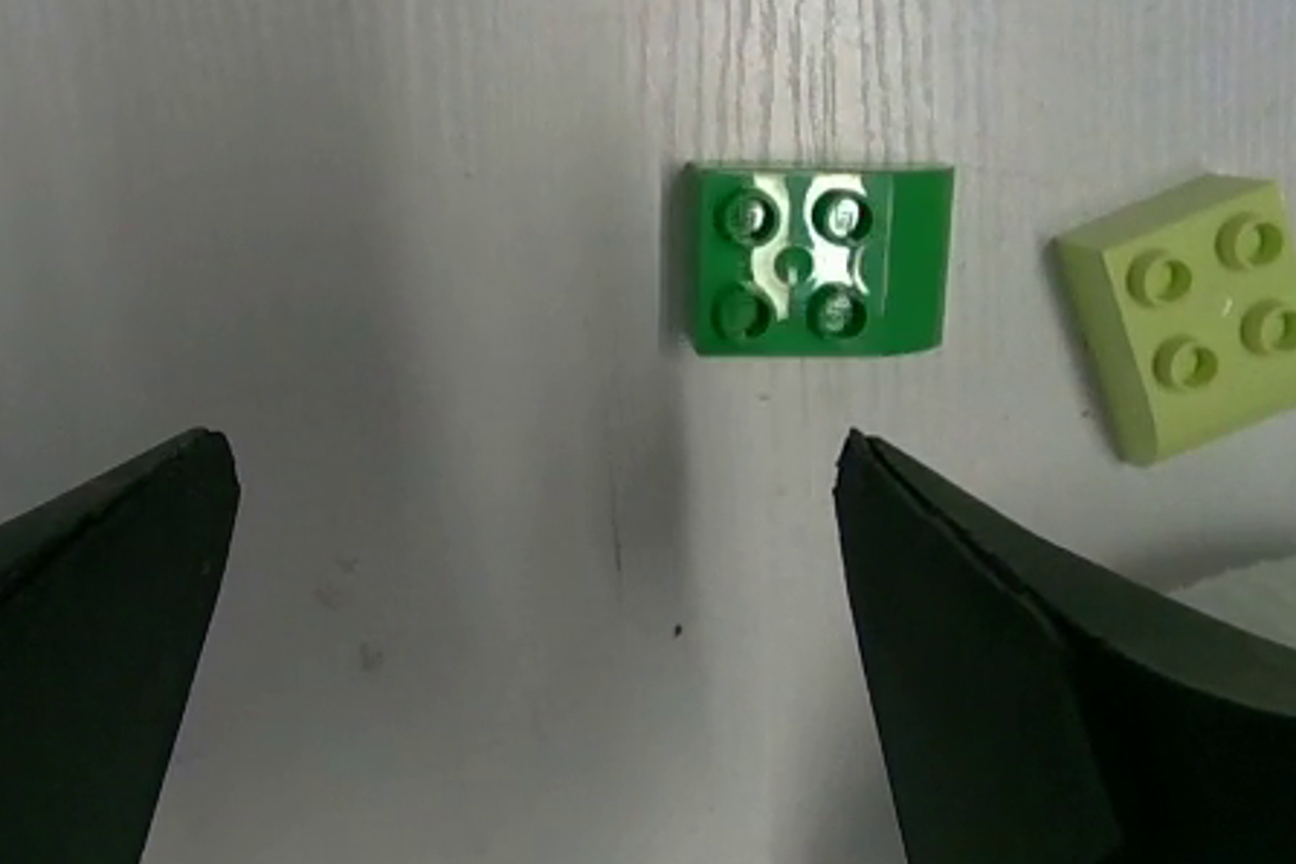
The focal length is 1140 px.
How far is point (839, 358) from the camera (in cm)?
21.2
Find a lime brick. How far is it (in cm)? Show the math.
Location: (1190, 288)
Endpoints: (1159, 194), (1234, 429)
Apparent span = √((1234 − 1159)² + (429 − 194)²) = 247 px
Real span ≈ 4.3 cm
Depth = focal length × real span ÷ apparent span = 1140 × 4.3 ÷ 247 = 19.8 cm
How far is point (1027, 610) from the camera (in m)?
0.089
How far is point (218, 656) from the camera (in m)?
0.221
